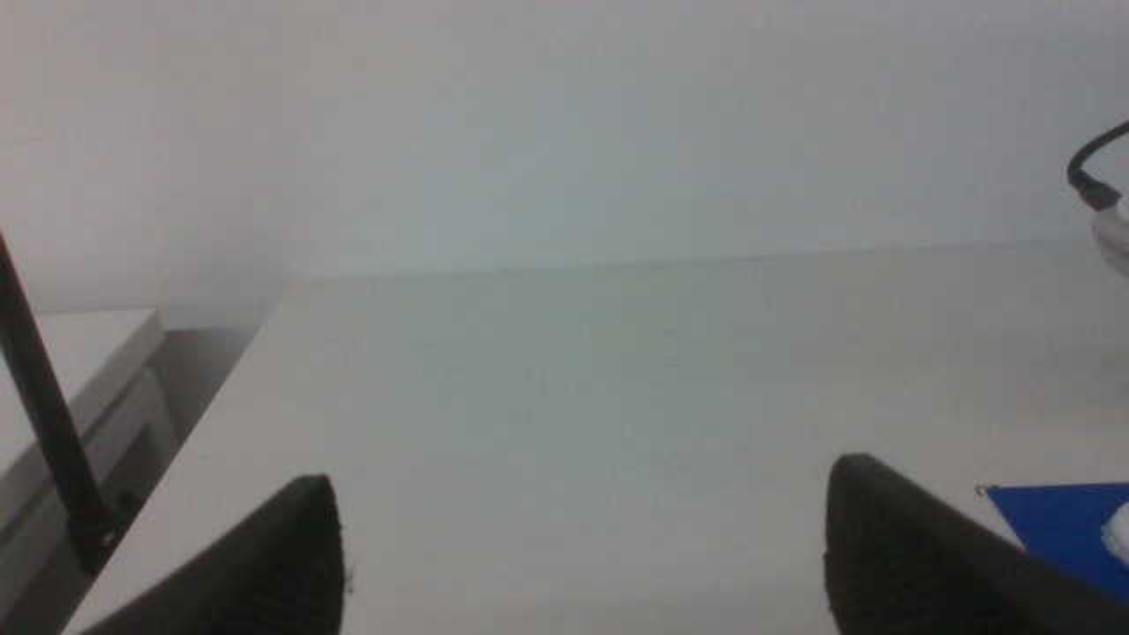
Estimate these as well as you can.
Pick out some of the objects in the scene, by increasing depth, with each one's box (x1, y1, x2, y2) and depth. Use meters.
blue mat: [986, 483, 1129, 601], 0.353 m
black metal pole: [0, 233, 123, 575], 0.443 m
white cabinet: [0, 310, 178, 621], 0.563 m

